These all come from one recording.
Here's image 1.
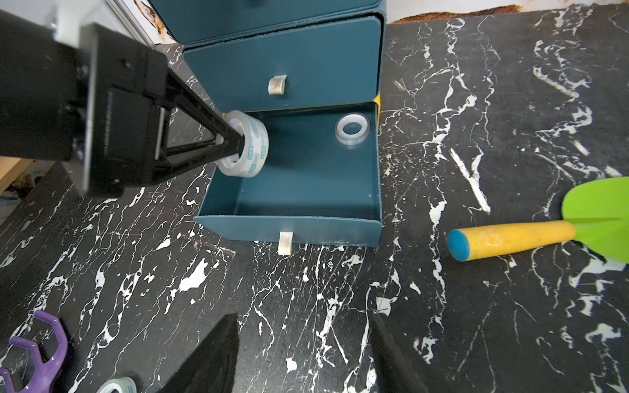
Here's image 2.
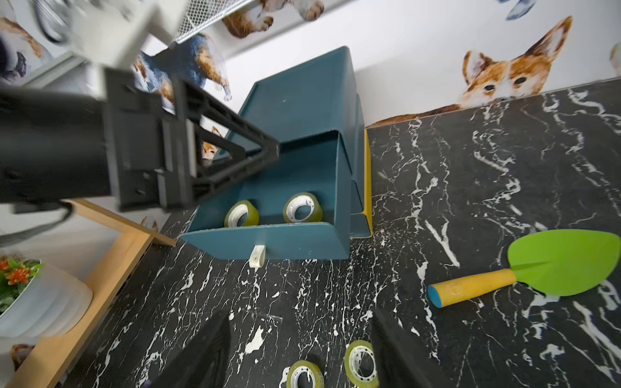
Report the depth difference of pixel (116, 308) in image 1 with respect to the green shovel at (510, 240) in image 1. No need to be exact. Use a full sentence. From the viewpoint, pixel (116, 308) in image 1 is farther than the green shovel at (510, 240) in image 1 by approximately 9cm.
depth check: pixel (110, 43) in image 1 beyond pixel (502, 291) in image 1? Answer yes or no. no
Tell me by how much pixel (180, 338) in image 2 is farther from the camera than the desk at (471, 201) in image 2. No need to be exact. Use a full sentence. How much farther pixel (180, 338) in image 2 is than the desk at (471, 201) in image 2 from the camera: 7cm.
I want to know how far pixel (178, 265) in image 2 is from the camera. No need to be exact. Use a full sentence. The estimated depth of pixel (178, 265) in image 2 from the camera is 56cm.
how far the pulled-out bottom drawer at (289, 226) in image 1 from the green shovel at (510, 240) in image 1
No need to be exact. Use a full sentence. The estimated distance from the green shovel at (510, 240) in image 1 to the pulled-out bottom drawer at (289, 226) in image 1 is 19cm.
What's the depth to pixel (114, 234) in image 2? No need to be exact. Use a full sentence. The estimated depth of pixel (114, 234) in image 2 from the camera is 63cm.
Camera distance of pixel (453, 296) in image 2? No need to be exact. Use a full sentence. Pixel (453, 296) in image 2 appears at a camera distance of 26cm.
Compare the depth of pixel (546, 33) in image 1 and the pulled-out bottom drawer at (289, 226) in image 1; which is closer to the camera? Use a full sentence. Of pixel (546, 33) in image 1 and the pulled-out bottom drawer at (289, 226) in image 1, the one in front from the camera's view is the pulled-out bottom drawer at (289, 226) in image 1.
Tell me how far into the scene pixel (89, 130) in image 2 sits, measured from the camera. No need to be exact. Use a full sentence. Pixel (89, 130) in image 2 is at a depth of 13cm.
